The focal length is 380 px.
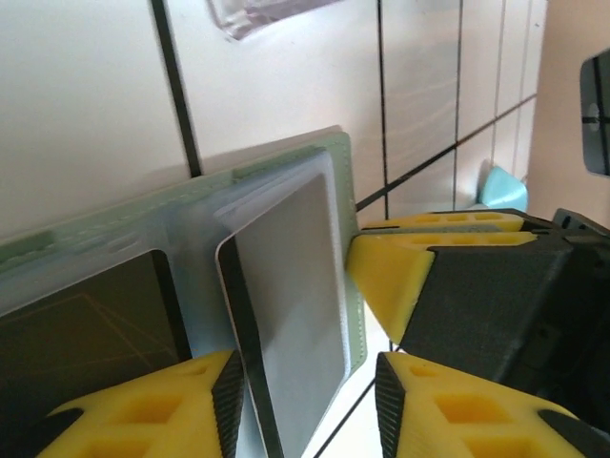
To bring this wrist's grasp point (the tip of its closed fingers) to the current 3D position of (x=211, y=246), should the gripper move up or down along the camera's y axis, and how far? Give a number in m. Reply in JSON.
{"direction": "up", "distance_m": 0.030}

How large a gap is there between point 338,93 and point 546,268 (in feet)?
0.289

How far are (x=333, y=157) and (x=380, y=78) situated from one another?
0.048 metres

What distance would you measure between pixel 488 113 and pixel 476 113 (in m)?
0.034

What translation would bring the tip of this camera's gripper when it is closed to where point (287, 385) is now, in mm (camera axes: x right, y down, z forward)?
(-7, 17, 32)

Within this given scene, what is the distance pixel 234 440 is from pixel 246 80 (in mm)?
91

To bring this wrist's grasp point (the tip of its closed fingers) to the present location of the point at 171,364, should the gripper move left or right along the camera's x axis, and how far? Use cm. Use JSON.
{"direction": "left", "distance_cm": 3.2}

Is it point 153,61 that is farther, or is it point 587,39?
point 587,39

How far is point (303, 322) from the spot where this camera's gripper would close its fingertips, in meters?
0.036

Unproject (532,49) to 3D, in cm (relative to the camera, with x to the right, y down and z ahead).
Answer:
(24.3, -19.3, 39.5)

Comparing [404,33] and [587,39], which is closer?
[404,33]

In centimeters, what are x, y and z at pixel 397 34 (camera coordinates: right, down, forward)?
(4.2, -8.6, 16.4)

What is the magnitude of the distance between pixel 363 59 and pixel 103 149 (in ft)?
0.350

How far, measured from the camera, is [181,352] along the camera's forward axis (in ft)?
0.297

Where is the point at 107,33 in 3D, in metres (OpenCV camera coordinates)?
(-0.038, -0.039, 0.073)

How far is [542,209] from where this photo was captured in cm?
54.4

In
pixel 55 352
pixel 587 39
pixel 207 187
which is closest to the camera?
pixel 55 352

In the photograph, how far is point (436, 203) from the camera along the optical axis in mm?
236

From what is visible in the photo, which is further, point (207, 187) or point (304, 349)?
point (304, 349)

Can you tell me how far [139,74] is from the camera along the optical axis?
0.260 ft

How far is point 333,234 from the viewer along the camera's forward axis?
14.0cm

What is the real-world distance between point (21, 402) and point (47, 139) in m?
0.047

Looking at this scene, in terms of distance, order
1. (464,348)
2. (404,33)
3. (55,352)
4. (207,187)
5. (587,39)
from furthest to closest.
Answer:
(587,39)
(404,33)
(464,348)
(207,187)
(55,352)

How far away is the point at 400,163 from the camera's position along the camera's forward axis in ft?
0.612

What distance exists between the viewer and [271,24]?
105 millimetres

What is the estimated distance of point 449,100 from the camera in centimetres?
22.5

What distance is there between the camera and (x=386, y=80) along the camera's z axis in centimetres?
16.2
